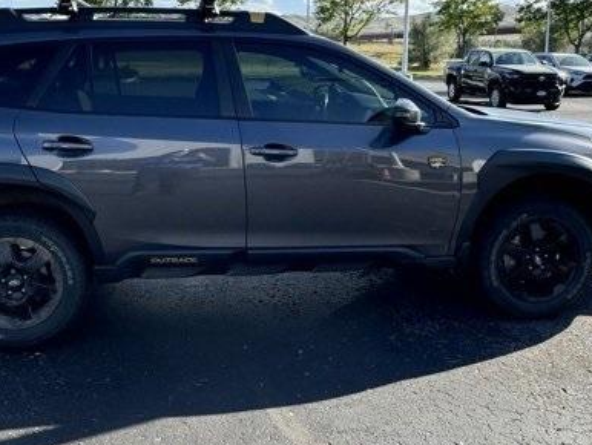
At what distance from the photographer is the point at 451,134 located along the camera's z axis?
397cm

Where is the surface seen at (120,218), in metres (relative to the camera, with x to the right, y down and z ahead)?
(-0.94, -0.02, 3.67)

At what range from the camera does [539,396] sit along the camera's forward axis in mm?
3471

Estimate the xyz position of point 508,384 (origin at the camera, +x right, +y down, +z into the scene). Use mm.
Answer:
(1061, 804, 3583)

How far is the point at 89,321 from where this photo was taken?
424 centimetres

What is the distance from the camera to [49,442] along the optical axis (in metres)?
2.99

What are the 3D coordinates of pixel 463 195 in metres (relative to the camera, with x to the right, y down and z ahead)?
(0.96, -0.16, 4.02)

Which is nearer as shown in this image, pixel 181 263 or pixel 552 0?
pixel 181 263

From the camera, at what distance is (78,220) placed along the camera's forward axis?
12.0ft

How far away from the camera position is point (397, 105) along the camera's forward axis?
3.80m

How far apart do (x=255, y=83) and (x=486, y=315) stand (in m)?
2.07

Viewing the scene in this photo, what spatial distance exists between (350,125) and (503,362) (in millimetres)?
1523

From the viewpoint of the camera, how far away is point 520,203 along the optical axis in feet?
13.9

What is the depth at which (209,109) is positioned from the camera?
372 centimetres

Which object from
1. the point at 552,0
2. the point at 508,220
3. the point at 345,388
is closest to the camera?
the point at 345,388

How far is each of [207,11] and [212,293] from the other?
1908 millimetres

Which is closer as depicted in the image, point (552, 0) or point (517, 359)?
point (517, 359)

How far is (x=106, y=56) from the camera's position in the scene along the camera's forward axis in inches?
146

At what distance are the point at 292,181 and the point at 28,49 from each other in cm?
161

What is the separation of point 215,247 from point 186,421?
0.99 metres

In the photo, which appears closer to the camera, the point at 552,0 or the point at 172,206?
the point at 172,206

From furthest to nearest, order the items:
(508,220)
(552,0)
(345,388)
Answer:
(552,0), (508,220), (345,388)

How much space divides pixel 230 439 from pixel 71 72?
6.81ft
